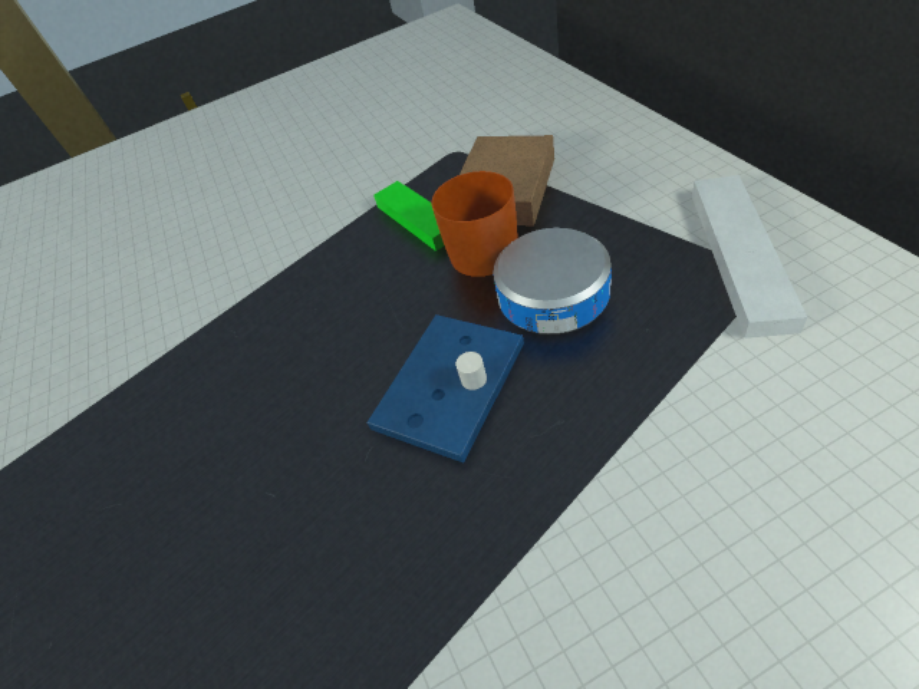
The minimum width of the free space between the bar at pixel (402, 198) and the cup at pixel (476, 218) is 5 mm.
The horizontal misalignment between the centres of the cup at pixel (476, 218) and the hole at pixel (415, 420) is 176 mm.
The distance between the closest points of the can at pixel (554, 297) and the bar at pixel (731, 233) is 81 mm.
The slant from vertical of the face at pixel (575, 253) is 90 degrees.
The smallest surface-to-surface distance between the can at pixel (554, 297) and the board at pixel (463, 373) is 9 mm.
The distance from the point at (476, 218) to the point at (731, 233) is 203 mm.
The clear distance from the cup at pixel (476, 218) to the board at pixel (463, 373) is 53 mm.
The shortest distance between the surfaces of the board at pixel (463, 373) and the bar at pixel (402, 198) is 86 mm.
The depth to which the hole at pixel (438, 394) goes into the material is 4 mm.
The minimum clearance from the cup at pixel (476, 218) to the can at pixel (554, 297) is 7 mm.
